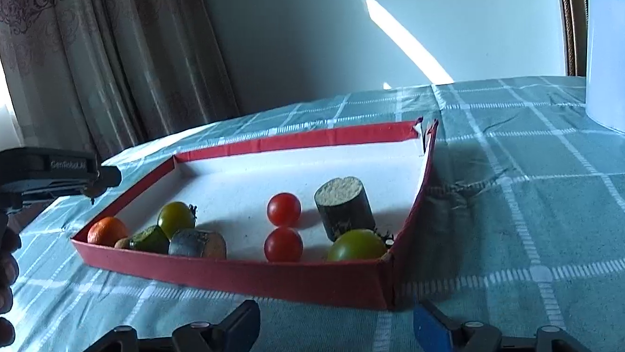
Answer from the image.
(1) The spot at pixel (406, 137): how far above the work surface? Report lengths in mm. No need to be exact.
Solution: It's 21 mm up.
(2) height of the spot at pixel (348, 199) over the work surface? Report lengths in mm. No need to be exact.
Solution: Its height is 33 mm.
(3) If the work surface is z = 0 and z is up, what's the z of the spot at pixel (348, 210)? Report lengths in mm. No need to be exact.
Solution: Its height is 26 mm.
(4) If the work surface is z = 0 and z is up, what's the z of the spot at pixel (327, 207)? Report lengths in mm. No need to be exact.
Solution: It's 31 mm up.
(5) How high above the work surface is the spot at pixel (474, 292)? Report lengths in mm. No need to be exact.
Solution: It's 0 mm up.
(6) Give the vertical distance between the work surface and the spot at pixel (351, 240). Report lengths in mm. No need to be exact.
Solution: Its height is 31 mm.
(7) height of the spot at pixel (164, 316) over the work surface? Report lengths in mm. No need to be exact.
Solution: It's 0 mm up.
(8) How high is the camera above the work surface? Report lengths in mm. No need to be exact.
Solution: It's 138 mm up.
